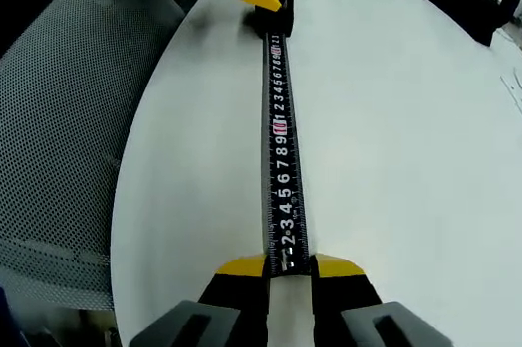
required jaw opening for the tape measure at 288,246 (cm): 2.4
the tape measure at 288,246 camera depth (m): 0.117
